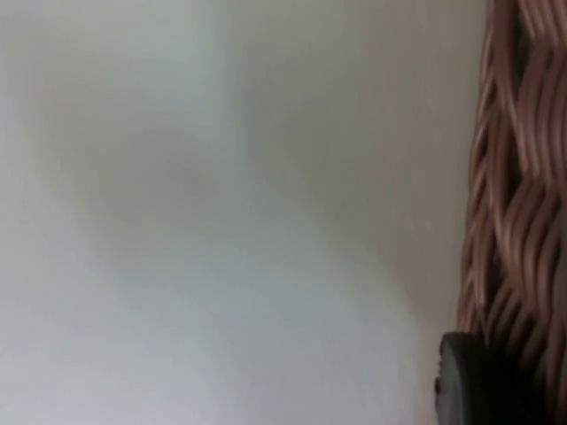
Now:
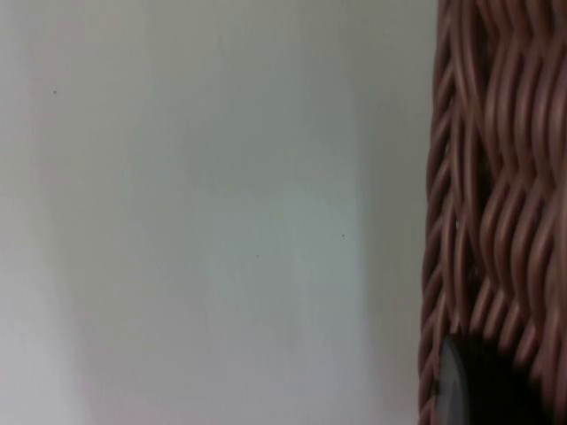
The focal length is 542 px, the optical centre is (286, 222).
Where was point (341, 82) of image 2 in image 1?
out of view
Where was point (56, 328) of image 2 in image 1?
out of view
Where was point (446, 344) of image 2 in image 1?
on the gripper
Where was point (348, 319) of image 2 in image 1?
out of view
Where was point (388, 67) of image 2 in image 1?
out of view
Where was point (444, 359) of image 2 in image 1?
on the gripper
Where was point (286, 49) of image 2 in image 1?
out of view
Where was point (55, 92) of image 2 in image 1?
out of view
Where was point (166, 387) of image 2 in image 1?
out of view
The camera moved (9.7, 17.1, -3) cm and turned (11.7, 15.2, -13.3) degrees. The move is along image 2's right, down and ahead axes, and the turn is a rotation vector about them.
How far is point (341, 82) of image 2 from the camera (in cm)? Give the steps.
In image 1: out of view, so can't triangulate
Estimated depth ≈ 23.4 cm
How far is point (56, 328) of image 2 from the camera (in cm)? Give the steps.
In image 1: out of view, so can't triangulate
Estimated depth ≈ 20.5 cm
